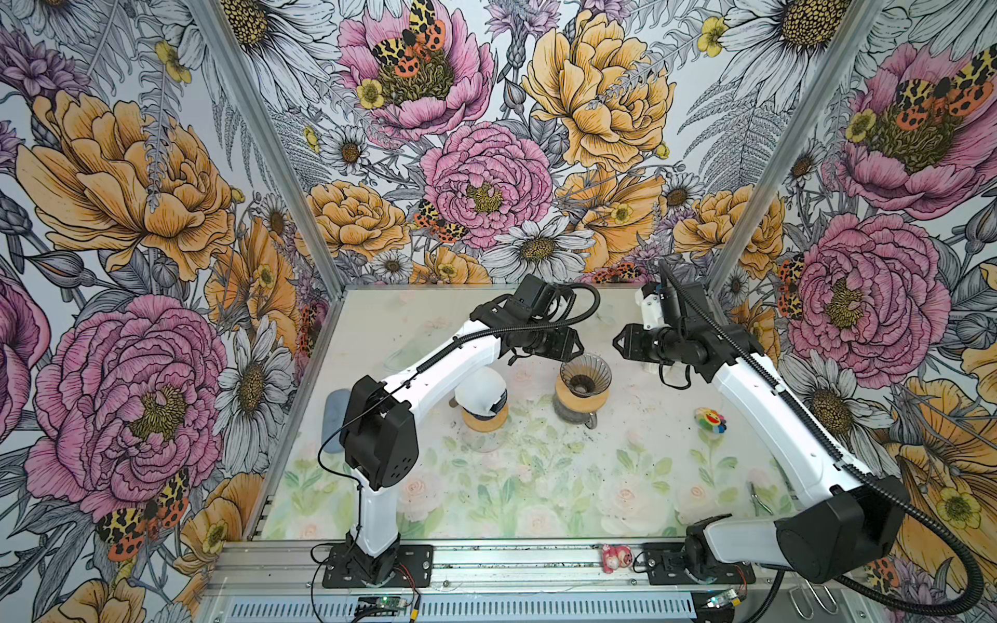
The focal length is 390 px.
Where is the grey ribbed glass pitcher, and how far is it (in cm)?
(567, 414), 92.6 cm
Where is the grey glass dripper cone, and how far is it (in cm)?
(589, 375), 89.5 cm
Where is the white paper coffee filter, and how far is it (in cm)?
(486, 386), 80.7 cm
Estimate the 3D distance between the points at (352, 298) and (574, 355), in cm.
77.4
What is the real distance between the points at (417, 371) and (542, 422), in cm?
50.5
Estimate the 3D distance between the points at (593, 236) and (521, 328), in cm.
61.6
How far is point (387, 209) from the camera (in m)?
1.068
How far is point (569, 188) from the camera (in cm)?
102.6
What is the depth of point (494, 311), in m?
0.628
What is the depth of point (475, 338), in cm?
57.8
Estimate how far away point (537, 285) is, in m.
0.657
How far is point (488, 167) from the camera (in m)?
0.981
